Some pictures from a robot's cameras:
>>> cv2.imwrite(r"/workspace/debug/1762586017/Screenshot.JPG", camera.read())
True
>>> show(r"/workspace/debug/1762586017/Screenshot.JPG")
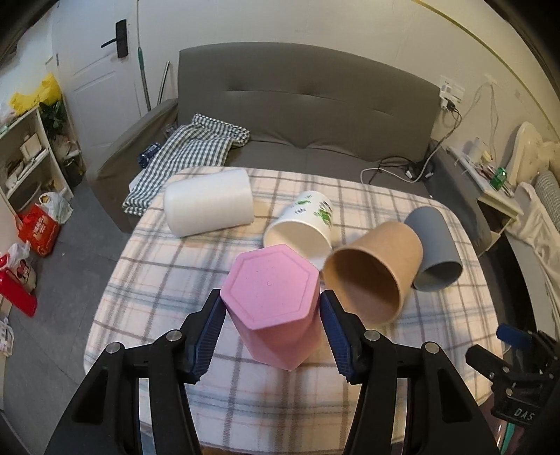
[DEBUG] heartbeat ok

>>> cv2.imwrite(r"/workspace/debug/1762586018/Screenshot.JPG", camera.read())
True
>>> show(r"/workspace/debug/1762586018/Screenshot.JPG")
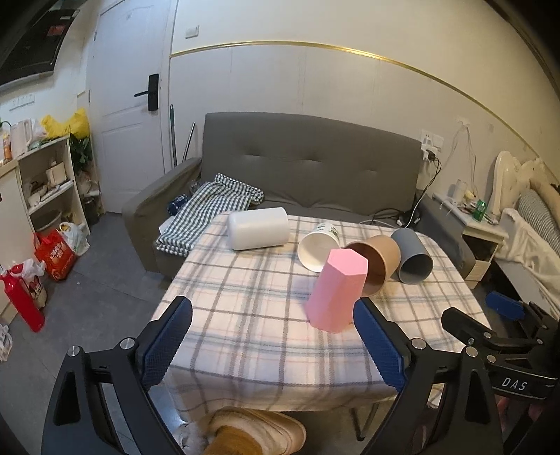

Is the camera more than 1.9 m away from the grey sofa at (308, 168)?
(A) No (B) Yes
A
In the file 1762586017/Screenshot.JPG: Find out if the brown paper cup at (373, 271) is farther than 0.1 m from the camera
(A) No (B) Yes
B
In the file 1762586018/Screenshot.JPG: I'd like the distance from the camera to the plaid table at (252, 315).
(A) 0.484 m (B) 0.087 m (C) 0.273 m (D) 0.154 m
C
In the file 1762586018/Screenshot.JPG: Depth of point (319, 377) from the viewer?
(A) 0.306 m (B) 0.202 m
B
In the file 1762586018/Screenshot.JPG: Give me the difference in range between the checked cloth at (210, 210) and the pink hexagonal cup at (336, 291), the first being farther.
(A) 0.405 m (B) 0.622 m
B
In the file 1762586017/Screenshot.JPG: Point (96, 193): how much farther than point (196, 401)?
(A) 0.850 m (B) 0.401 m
B
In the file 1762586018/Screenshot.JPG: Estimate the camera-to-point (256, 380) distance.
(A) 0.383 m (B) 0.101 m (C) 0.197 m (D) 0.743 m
C
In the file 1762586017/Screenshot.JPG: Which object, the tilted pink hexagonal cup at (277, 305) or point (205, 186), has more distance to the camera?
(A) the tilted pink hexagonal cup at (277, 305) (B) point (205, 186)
B
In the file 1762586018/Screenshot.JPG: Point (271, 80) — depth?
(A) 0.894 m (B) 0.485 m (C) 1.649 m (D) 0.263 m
A
